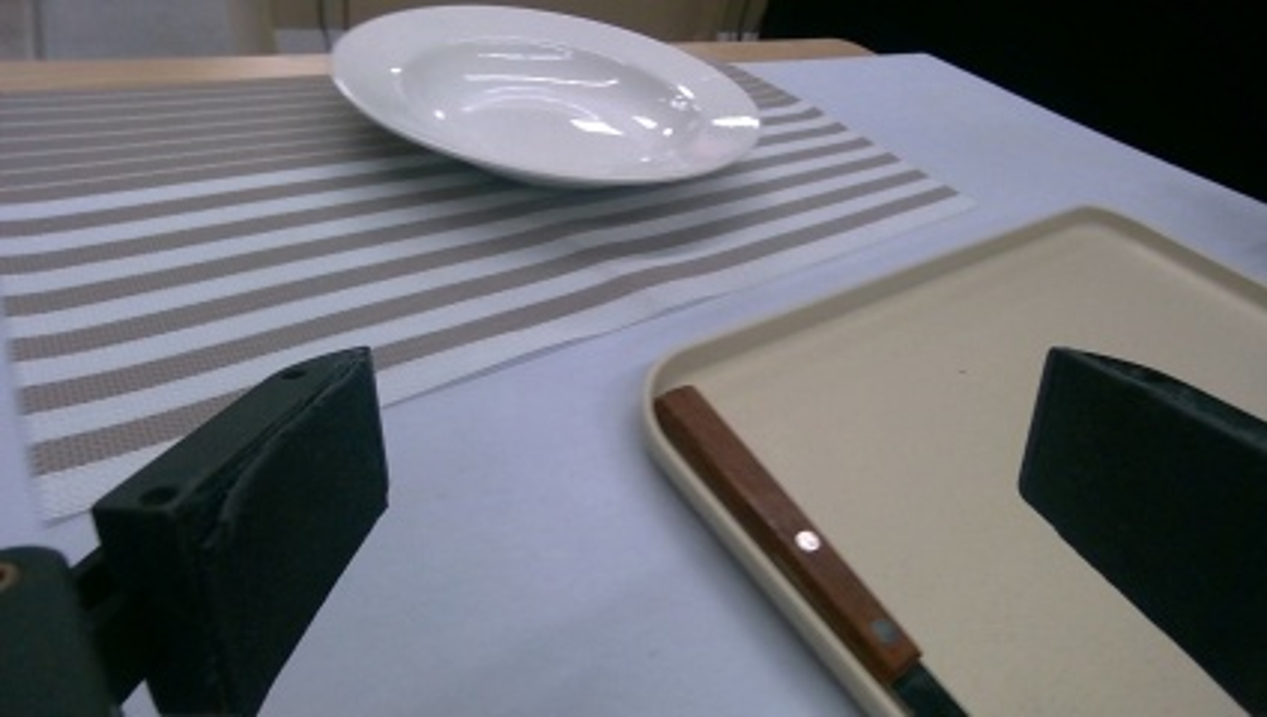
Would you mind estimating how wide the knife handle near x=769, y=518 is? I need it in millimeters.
15 millimeters.
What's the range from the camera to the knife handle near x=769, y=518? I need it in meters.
0.175 meters.
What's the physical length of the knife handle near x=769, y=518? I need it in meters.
0.096 meters.
